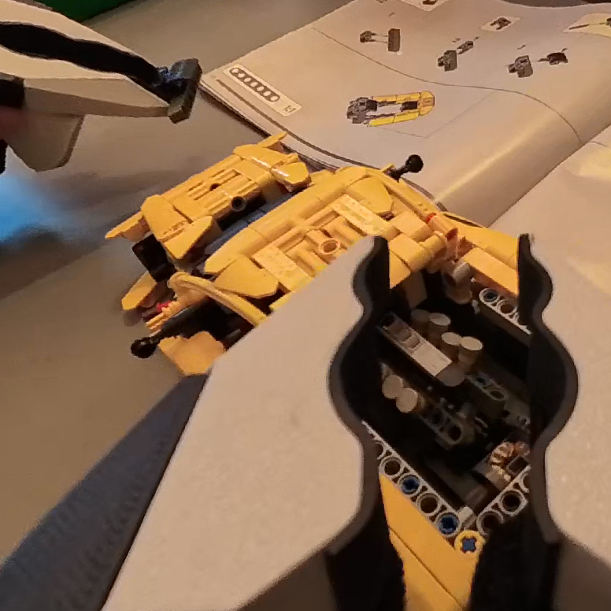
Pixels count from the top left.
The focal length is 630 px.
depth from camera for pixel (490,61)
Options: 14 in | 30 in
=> 14 in
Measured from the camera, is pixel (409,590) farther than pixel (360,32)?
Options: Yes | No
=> No
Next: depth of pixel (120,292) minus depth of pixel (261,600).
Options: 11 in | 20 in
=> 11 in
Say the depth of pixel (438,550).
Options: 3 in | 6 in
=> 6 in
